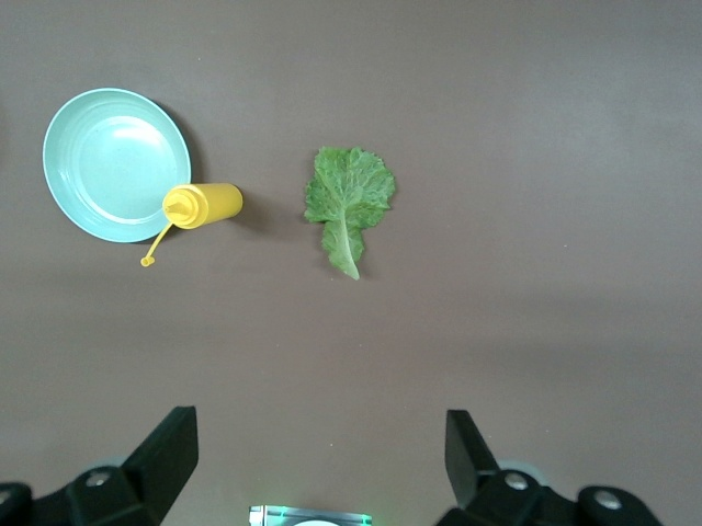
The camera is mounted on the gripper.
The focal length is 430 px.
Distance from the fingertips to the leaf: 16.7 inches.
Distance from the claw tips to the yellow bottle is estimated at 13.1 inches.
